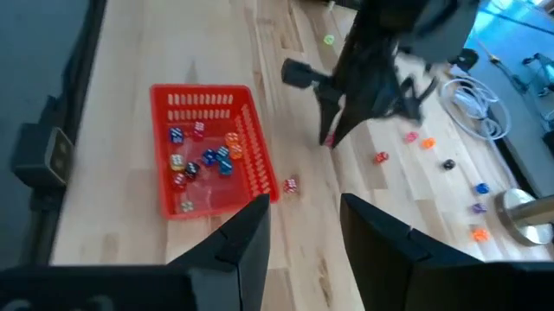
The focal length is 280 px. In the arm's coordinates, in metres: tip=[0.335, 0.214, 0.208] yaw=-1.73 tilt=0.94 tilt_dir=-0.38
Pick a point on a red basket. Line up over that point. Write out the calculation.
Red basket: at (218, 104)
Spot straight below the gripper: (231, 280)
Gap right in the image ≈ -0.040 m
Gap up in the image ≈ 0.198 m
Image right, in the arm's axes = (cos(yaw), sin(yaw)) = (cos(-1.73), sin(-1.73)) = (-0.159, -0.987)
Image up, in the arm's axes = (-sin(yaw), cos(yaw)) = (0.987, -0.159)
Move = gap right × image right + gap up × image up = -0.040 × (-0.159, -0.987) + 0.198 × (0.987, -0.159) = (0.202, 0.008) m
Target = tip + move = (0.335, 0.214) + (0.202, 0.008) = (0.537, 0.222) m
Length of the move = √(0.202² + 0.008²) = 0.202 m
Lined up before the move (within 0.02 m)? 0.202 ≥ 0.02, so no
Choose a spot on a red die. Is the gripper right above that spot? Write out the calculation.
Red die: at (382, 156)
Spot straight below the gripper: (231, 280)
Gap right in the image ≈ 0.218 m
Gap up in the image ≈ 0.188 m
Image right, in the arm's axes = (cos(yaw), sin(yaw)) = (cos(-1.73), sin(-1.73)) = (-0.159, -0.987)
Image up, in the arm's axes = (-sin(yaw), cos(yaw)) = (0.987, -0.159)
Move = gap right × image right + gap up × image up = 0.218 × (-0.159, -0.987) + 0.188 × (0.987, -0.159) = (0.151, -0.245) m
Target = tip + move = (0.335, 0.214) + (0.151, -0.245) = (0.486, -0.031) m
Length of the move = √(0.151² + (-0.245)²) = 0.288 m
Lined up (within 0.02 m)? 0.288 ≥ 0.02, so no
